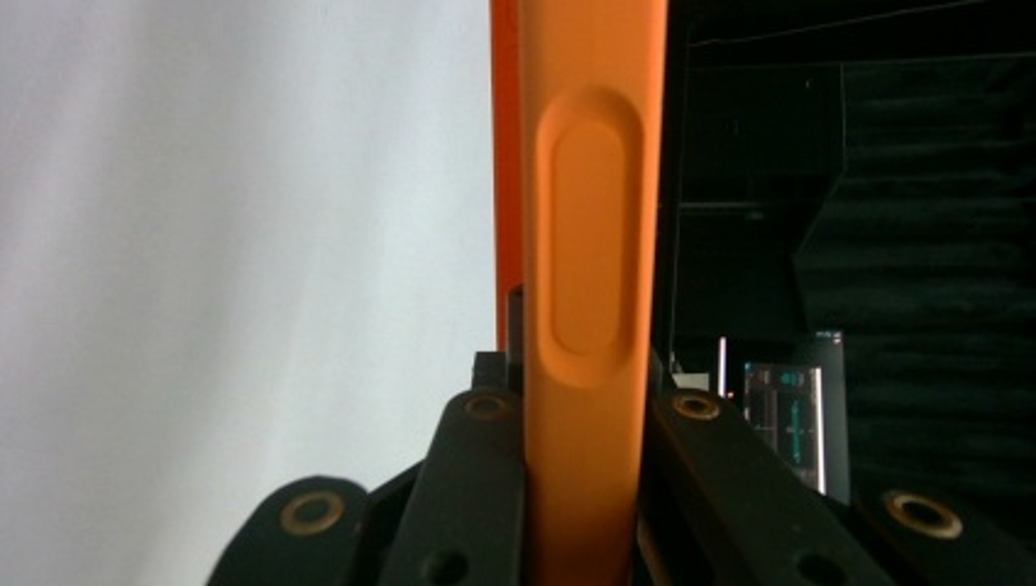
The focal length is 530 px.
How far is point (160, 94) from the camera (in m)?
0.151
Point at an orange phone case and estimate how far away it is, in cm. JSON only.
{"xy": [592, 47], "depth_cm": 4.9}
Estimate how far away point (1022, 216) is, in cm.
189.5
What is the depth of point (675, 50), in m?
1.282
